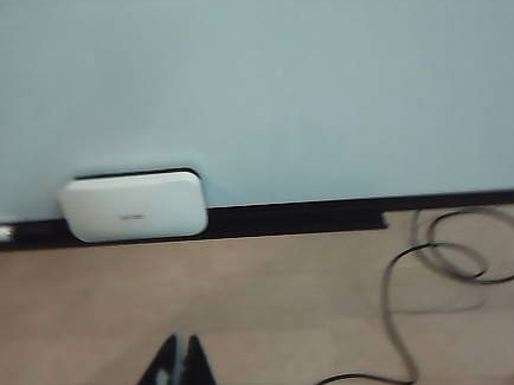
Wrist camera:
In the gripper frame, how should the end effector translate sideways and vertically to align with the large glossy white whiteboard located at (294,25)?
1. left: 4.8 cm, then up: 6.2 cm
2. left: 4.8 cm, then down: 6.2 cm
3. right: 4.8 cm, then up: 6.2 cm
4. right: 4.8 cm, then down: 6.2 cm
4
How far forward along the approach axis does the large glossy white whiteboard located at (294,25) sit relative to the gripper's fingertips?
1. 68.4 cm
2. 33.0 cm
2
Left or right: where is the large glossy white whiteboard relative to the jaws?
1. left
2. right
2
